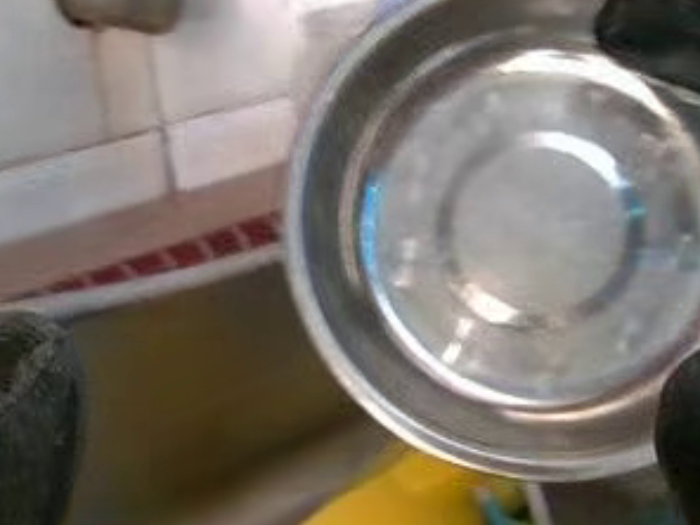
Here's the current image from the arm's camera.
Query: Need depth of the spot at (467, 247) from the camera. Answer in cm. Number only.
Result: 27.9
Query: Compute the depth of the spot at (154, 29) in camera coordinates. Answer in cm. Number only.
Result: 40.4
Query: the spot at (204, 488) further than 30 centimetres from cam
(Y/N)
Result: Y
